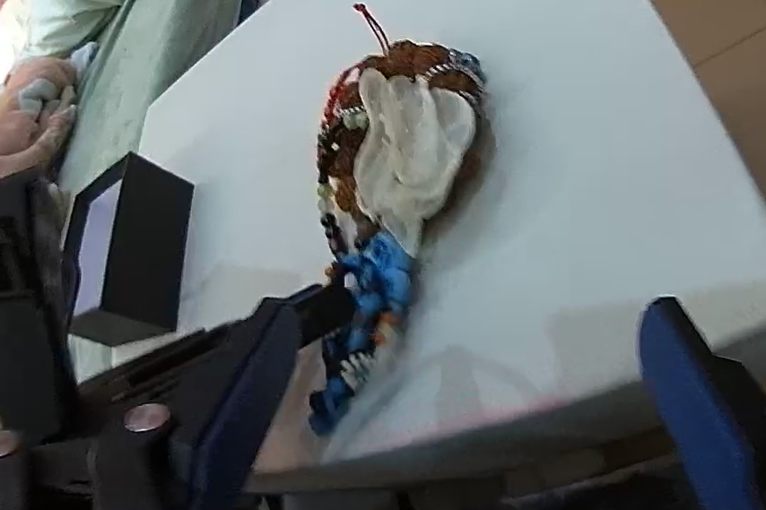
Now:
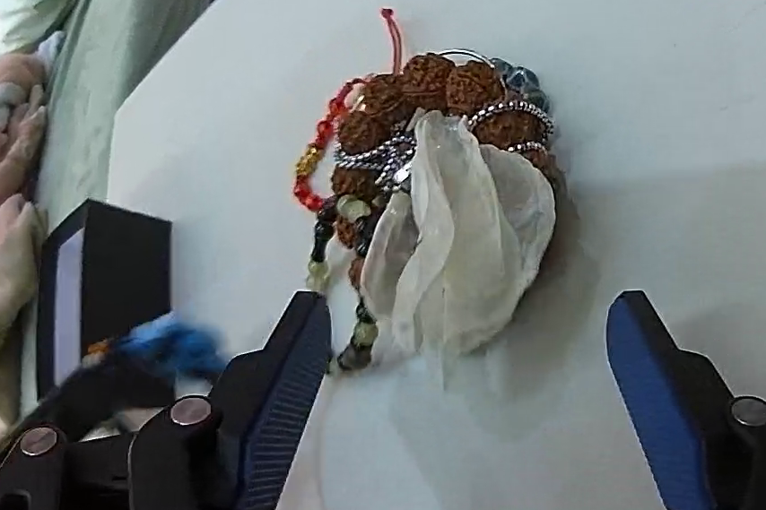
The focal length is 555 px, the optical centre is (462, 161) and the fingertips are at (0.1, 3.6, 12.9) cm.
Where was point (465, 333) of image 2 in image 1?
[415, 209]
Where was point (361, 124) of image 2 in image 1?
[353, 89]
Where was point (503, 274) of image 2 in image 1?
[437, 164]
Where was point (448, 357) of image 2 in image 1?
[403, 230]
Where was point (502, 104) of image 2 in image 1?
[447, 66]
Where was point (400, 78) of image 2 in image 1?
[384, 57]
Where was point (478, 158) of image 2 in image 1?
[428, 97]
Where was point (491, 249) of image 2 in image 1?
[430, 149]
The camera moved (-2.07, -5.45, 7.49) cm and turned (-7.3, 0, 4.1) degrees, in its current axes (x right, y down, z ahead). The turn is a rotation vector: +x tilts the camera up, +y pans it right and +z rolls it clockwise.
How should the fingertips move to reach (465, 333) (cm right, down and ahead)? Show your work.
Same point in image 1: (415, 209)
Lens distortion: small
With the camera's turn undone = (415, 209) rotated by (7.3, 0, -4.1) degrees = (416, 141)
Disparity in y = 141 - 333 = -192 px
Pixels from centre = 141 - 161 = -20 px
Depth = (focal length * move down - pixels from centre * move ahead) / disparity = (555 * (-5.45) - (-20) * 7.49) / (-192) = (-3024.75 - (-149.8)) / (-192) = -2874.95 / (-192) = 15.0 cm
Right of the camera: about 0.1 cm
Down from the camera: about 4.8 cm
From the fingertips = (right, down, depth) - fingertips = (0.1, 4.8, 15.0) - (0.1, 3.6, 12.9) = (0.0, 1.2, 2.1) cm
If I closed now, would that point be between the fingertips? no
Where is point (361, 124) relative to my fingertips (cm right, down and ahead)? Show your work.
Same point in image 1: (353, 89)
Lens distortion: small
With the camera's turn undone = (353, 89) rotated by (7.3, 0, -4.1) degrees = (343, 24)
Disparity in y = 24 - 124 = -100 px
Pixels from centre = 24 - 161 = -137 px
Depth = (focal length * move down - pixels from centre * move ahead) / disparity = (555 * (-5.45) - (-137) * 7.49) / (-100) = (-3024.75 - (-1026.13)) / (-100) = -1998.62 / (-100) = 20.0 cm
Right of the camera = (x - centre x) * depth / focal length = (361 - 462) * 20.0 / 555 = -3.6 cm
Down from the camera = (y - centre y) * depth / focal length = (124 - 161) * 20.0 / 555 = -1.3 cm
From the fingertips = (right, down, depth) - fingertips = (-3.6, -1.3, 20.0) - (0.1, 3.6, 12.9) = (-3.7, -4.9, 7.1) cm
If I closed now, would that point be between the fingertips? no
